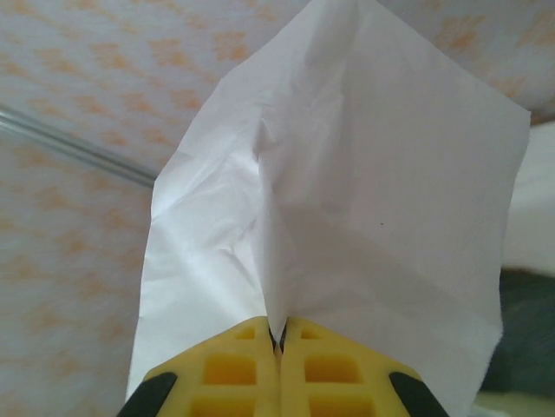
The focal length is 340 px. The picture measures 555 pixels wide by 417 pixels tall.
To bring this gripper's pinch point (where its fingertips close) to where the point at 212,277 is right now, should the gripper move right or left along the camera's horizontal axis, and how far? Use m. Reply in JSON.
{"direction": "left", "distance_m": 0.024}

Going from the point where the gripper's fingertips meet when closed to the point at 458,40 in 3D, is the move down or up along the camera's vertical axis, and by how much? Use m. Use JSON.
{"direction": "up", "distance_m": 0.235}

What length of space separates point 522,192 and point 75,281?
2.508ft

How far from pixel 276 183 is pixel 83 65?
1.813ft

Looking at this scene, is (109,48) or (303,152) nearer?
(303,152)

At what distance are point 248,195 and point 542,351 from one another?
47.9 cm

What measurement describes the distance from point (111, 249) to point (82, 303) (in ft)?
0.381

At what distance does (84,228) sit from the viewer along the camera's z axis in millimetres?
684

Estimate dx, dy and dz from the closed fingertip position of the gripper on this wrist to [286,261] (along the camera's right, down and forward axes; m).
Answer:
(0.001, -0.019, 0.006)

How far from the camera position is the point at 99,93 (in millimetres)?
570

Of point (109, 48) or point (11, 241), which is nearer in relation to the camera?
point (109, 48)

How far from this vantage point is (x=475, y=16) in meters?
0.380

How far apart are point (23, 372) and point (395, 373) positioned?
723 mm

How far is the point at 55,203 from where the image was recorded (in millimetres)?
662

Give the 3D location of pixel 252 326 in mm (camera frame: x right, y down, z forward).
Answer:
(-7, 29, 82)

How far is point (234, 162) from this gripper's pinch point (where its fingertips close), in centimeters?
5.6

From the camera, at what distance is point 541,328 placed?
41.5cm

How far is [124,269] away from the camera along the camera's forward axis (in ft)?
2.340

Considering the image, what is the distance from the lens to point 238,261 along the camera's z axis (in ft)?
0.340

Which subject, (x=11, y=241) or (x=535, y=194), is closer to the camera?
(x=535, y=194)

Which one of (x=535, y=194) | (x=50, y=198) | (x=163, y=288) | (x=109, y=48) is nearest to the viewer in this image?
(x=163, y=288)

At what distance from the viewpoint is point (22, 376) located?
1.853 feet

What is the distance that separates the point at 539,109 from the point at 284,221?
546mm

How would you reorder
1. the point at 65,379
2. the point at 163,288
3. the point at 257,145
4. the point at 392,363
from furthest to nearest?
the point at 65,379, the point at 163,288, the point at 257,145, the point at 392,363

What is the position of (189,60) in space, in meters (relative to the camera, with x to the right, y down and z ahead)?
(-0.132, -0.209, 0.486)

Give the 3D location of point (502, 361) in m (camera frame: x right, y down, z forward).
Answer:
(0.286, 0.201, 0.433)

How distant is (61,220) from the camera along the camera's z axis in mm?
661
